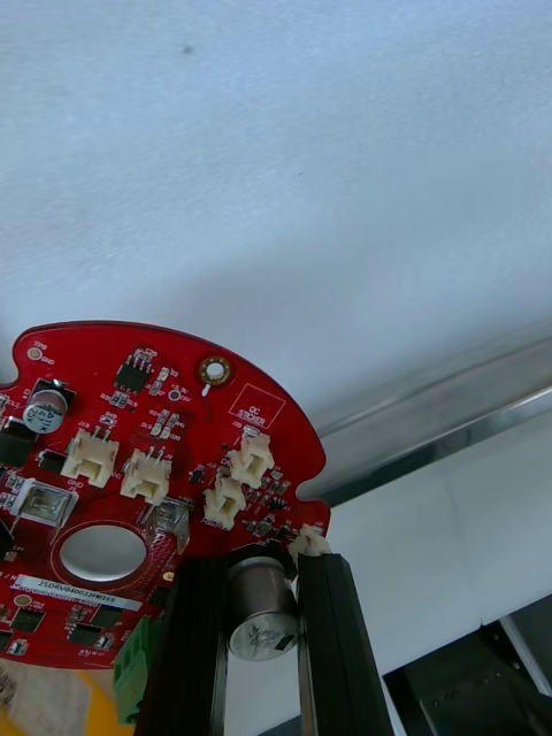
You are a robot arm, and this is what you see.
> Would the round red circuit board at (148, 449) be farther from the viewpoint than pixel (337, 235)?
No
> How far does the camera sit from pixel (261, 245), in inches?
6.6 inches
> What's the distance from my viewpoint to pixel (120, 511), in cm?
9.4 centimeters
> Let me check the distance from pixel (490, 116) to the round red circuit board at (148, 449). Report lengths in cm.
17.0 centimeters
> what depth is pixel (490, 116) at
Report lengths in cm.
16.7 centimeters
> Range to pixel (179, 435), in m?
0.092 meters
